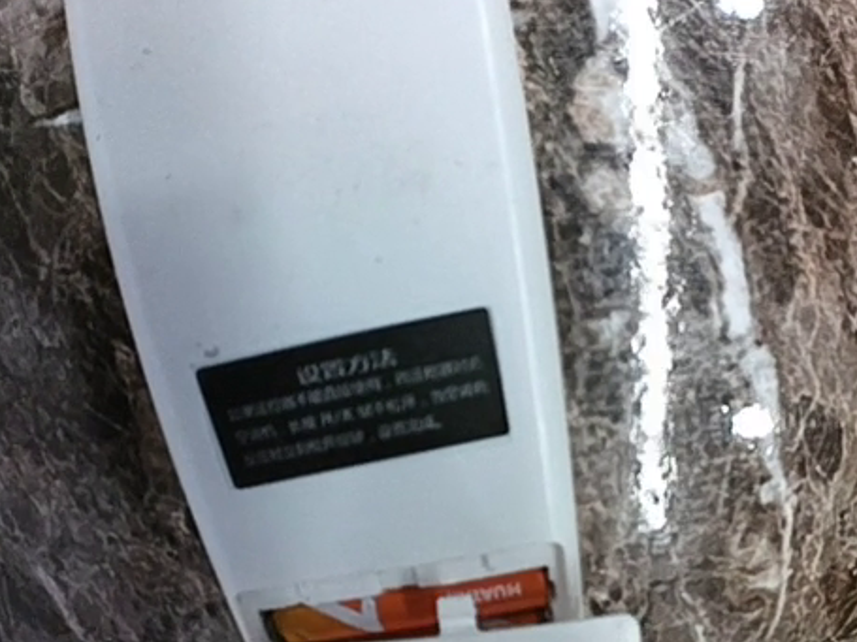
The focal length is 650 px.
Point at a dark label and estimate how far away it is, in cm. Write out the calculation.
Position in the image: (407, 388)
Opposite edges: (214, 429), (498, 370)
Apparent size = sqrt((498 - 214)**2 + (429 - 370)**2) = 290 px
Physical size ~ 3.7 cm
Distance = focal length * physical size / apparent size = 650 * 3.7 / 290 = 8.3 cm
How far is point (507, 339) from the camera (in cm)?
7.7
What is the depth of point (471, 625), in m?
0.08
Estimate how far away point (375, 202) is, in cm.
7.0
